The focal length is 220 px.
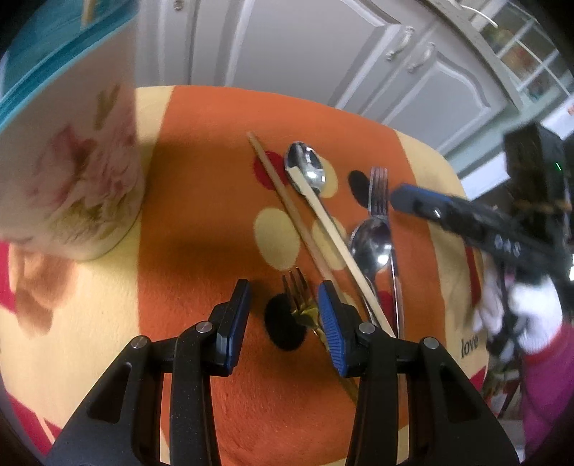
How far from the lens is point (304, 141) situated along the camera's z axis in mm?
181

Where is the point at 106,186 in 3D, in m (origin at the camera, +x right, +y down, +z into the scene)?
(-0.074, -0.020, 0.069)

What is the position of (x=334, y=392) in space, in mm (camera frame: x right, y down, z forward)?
(35, 108, 120)

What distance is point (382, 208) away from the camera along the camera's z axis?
0.180m

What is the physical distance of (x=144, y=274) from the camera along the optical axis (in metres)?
0.111

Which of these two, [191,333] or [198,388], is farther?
[191,333]

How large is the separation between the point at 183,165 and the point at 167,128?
0.044 m

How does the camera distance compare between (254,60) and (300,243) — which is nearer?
(300,243)

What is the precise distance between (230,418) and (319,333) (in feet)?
0.265

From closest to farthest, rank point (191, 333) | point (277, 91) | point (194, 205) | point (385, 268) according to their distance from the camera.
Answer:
point (191, 333), point (194, 205), point (385, 268), point (277, 91)

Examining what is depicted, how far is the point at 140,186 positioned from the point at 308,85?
1.578ft

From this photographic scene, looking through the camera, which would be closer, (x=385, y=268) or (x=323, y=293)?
(x=323, y=293)

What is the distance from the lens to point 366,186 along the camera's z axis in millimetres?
186

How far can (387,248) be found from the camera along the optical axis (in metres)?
0.144

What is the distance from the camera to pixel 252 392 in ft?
0.350

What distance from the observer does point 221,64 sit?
360 mm

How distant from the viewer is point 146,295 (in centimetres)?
10.7

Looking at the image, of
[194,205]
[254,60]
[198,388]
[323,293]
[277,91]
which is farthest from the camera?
[277,91]

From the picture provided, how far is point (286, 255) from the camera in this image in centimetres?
14.2

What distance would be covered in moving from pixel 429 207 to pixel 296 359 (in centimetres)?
13.7

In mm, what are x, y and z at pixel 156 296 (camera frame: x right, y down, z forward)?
(-74, 36, 109)

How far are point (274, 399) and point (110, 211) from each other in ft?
0.458

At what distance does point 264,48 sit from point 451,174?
16.72 inches
